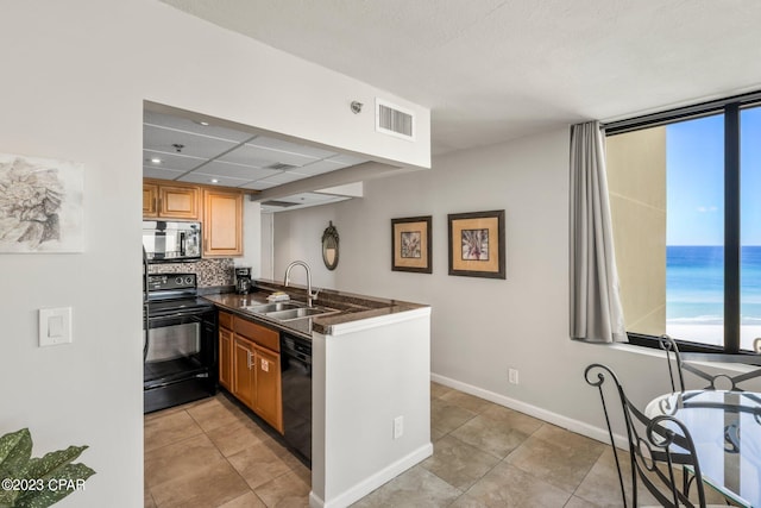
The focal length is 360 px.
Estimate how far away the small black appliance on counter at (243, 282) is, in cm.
424.2
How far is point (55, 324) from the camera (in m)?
1.255
